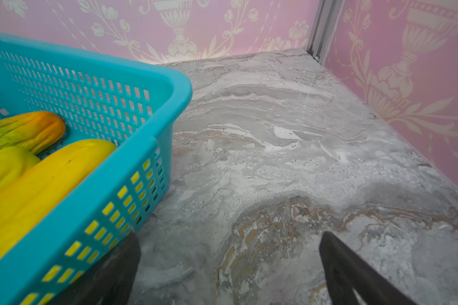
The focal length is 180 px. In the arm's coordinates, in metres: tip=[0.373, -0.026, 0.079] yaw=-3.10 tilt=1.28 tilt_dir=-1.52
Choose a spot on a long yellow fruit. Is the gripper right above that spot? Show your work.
Long yellow fruit: pixel (15, 209)
Where the gripper would land: (230, 275)
Error right in the picture ~ -0.156 m
Error up in the picture ~ 0.033 m
Picture right, in the arm's axes = (cos(yaw), sin(yaw)) = (cos(-3.10), sin(-3.10)) = (-0.999, -0.042)
Picture up, in the arm's axes = (-sin(yaw), cos(yaw)) = (0.042, -0.999)
Move = error right * picture right + error up * picture up = -0.156 * (-0.999, -0.042) + 0.033 * (0.042, -0.999) = (0.157, -0.026) m
New position = tip + move = (0.373, -0.026) + (0.157, -0.026) = (0.530, -0.052) m
Distance to move = sqrt(0.157**2 + (-0.026)**2) = 0.159 m
Lined up (within 0.02 m)? 0.159 >= 0.02, so no
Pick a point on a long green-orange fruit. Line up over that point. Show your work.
Long green-orange fruit: pixel (32, 131)
Where the gripper would land: (230, 275)
Error right in the picture ~ -0.216 m
Error up in the picture ~ 0.122 m
Picture right, in the arm's axes = (cos(yaw), sin(yaw)) = (cos(-3.10), sin(-3.10)) = (-0.999, -0.042)
Picture up, in the arm's axes = (-sin(yaw), cos(yaw)) = (0.042, -0.999)
Move = error right * picture right + error up * picture up = -0.216 * (-0.999, -0.042) + 0.122 * (0.042, -0.999) = (0.221, -0.113) m
New position = tip + move = (0.373, -0.026) + (0.221, -0.113) = (0.594, -0.139) m
Distance to move = sqrt(0.221**2 + (-0.113)**2) = 0.248 m
Lined up before the move (within 0.02 m)? 0.248 >= 0.02, so no
